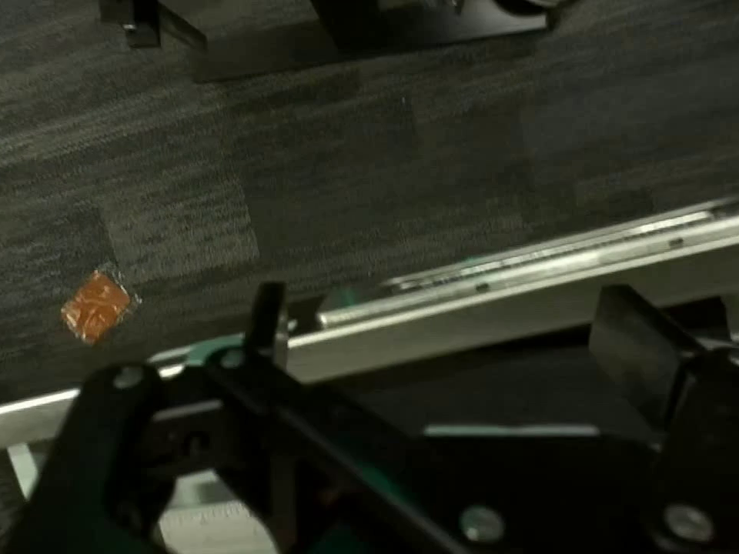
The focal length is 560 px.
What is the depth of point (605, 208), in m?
1.181
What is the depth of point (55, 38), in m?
1.246
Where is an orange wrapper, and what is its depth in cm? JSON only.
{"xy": [96, 306], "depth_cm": 133.9}
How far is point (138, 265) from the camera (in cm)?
131.2
